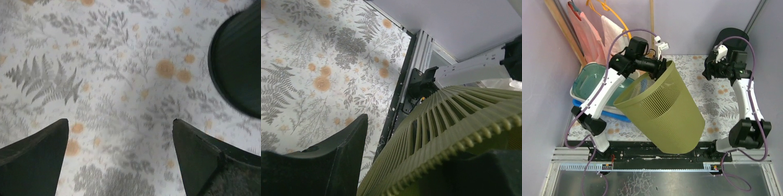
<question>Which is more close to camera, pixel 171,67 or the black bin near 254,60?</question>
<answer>The black bin near 254,60.</answer>
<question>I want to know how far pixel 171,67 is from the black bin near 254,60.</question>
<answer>5.8 in.</answer>
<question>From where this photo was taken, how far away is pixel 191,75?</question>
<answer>16.4 in.</answer>
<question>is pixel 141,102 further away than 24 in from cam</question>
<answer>No.</answer>
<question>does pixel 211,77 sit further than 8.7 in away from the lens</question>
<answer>Yes.</answer>
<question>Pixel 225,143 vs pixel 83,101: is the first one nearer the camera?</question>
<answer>Yes.</answer>
